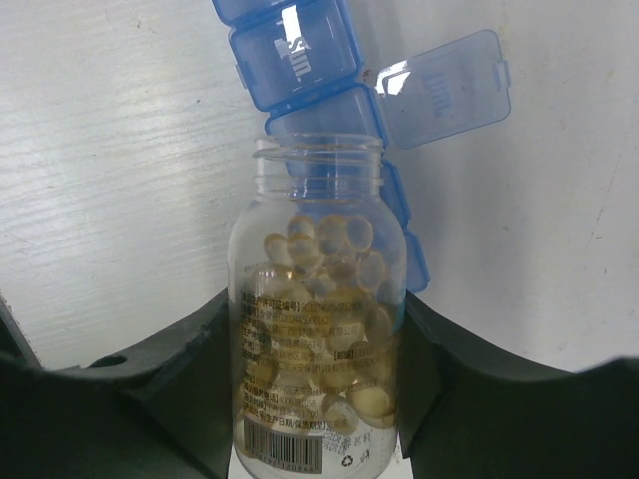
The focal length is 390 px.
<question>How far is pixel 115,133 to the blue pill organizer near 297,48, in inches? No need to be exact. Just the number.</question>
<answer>3</answer>
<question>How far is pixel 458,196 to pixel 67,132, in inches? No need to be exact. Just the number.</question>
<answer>6</answer>
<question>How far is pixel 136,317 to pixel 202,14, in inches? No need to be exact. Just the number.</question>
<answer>5</answer>
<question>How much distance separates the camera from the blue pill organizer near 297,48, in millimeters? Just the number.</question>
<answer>125</answer>
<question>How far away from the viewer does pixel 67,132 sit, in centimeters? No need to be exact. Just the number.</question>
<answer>15</answer>
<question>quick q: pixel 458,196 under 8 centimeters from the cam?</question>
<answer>No.</answer>
